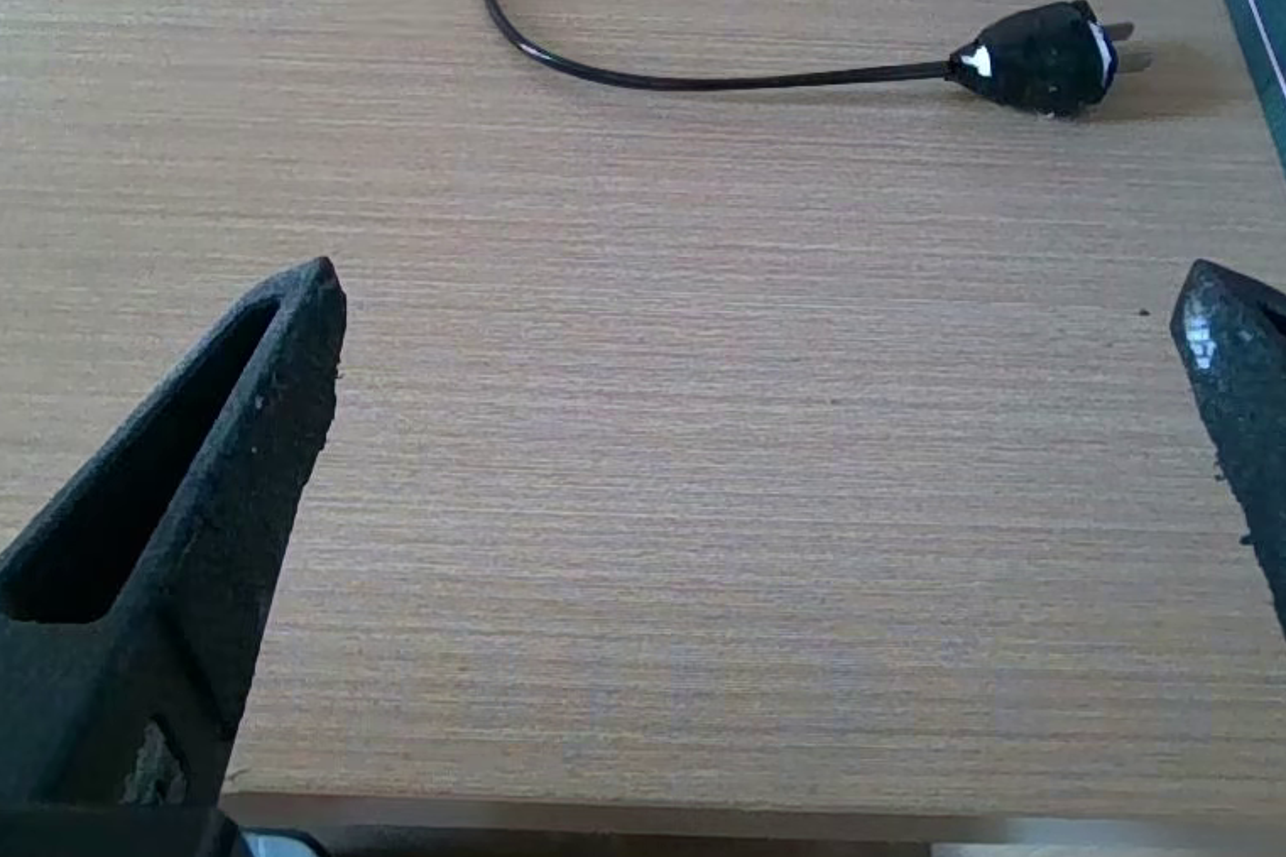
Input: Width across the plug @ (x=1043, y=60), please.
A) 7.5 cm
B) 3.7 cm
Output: B
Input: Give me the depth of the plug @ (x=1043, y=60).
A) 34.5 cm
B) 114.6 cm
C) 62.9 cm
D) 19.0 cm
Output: A
